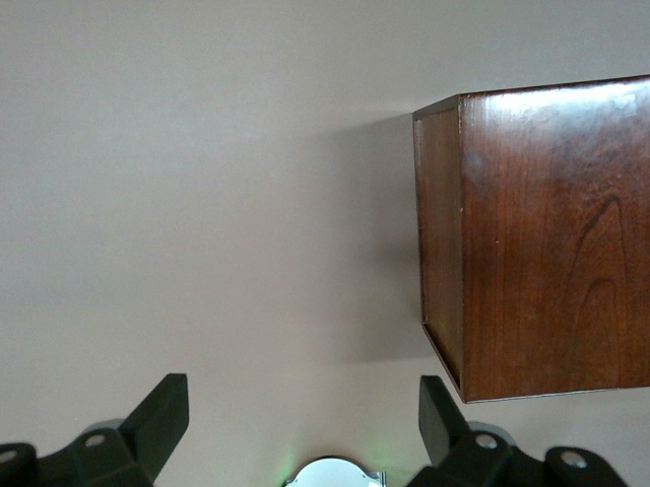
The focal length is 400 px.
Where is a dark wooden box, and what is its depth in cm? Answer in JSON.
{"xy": [533, 175], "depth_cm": 40.1}
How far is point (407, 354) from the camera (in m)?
0.69
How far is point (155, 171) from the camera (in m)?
0.61
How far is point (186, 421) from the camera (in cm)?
15.8
